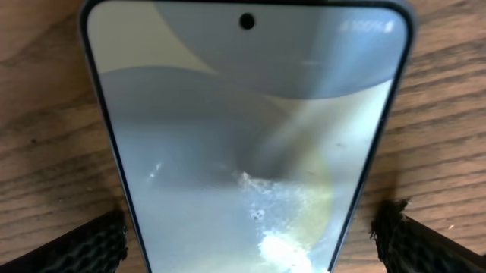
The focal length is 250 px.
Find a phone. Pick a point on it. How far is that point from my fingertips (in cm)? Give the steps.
Where the fingertips would meet: at (241, 224), depth ≈ 9.5 cm
Phone: at (247, 84), depth ≈ 6.2 cm
Ahead = object depth − fingertip depth = 6.2 − 9.5 = -3.3 cm
Right of the fingertips ≈ 0.2 cm
Down from the fingertips ≈ -4.7 cm
Total distance = √(ahead² + right² + down²) = √((-3.3)² + 0.2² + (-4.7)²) = 5.7 cm
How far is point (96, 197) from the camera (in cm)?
9.1
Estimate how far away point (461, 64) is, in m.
0.065
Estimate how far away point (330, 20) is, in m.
0.054
